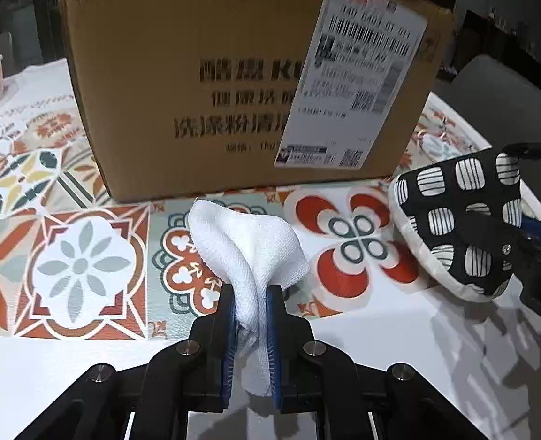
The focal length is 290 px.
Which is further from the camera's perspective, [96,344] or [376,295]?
[376,295]

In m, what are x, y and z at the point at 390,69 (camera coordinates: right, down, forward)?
(0.077, -0.094, 0.153)

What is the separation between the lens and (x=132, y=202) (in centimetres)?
18.6

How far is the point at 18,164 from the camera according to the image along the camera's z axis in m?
0.200

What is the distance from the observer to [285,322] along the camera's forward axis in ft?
0.302

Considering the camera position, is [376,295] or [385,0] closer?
[385,0]

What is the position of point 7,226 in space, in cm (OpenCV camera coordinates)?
(-20.1, 0.5, 15.3)

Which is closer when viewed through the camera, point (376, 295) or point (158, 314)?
point (158, 314)

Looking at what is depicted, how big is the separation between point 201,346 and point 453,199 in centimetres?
15.1

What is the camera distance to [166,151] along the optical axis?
0.160 m

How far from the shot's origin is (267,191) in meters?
0.208

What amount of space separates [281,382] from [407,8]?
0.624ft

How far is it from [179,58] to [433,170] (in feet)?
0.504

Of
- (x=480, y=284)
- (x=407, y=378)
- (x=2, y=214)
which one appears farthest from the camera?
(x=2, y=214)

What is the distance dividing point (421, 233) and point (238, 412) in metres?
0.140

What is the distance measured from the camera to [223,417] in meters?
0.108

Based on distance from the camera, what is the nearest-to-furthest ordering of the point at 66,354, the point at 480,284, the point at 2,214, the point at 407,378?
1. the point at 407,378
2. the point at 66,354
3. the point at 480,284
4. the point at 2,214

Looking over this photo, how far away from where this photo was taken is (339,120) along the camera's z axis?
176 millimetres

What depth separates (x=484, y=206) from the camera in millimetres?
132

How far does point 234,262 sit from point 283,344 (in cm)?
5.5

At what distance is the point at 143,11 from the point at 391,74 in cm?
14.6

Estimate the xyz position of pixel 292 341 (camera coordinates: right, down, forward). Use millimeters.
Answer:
(7, 37, 82)

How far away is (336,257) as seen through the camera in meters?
0.177
